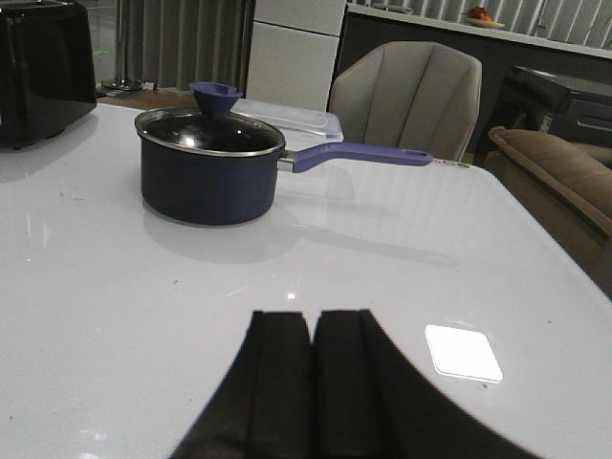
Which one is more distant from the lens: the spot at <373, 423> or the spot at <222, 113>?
the spot at <222, 113>

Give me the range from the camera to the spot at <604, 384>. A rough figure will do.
40 cm

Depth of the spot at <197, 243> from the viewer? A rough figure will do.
50 cm

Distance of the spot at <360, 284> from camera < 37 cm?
no

